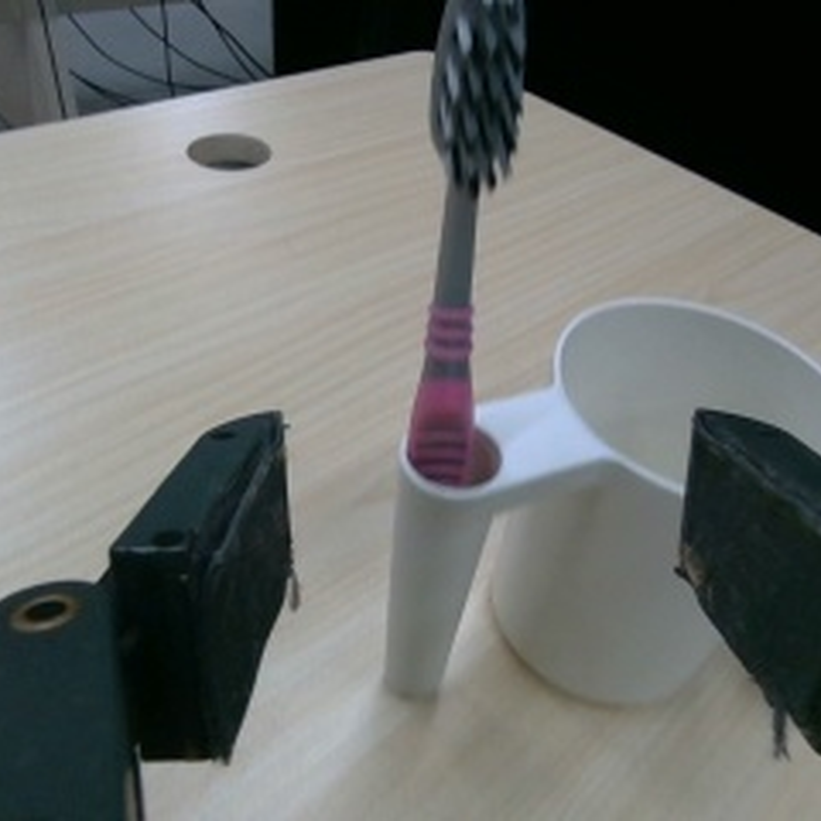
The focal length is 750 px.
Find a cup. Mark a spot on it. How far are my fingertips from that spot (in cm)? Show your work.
Where the fingertips would meet: pixel (494, 460), depth ≈ 11.4 cm
Cup: pixel (603, 624), depth ≈ 19.1 cm
Ahead = object depth - fingertip depth = 19.1 - 11.4 = 7.7 cm
Right of the fingertips ≈ 3.5 cm
Down from the fingertips ≈ 4.7 cm
Straight-line distance = √(ahead² + right² + down²) = √(7.7² + 3.5² + 4.7²) = 9.7 cm
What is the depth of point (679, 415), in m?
0.220
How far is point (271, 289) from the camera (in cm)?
35.1
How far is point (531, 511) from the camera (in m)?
0.189
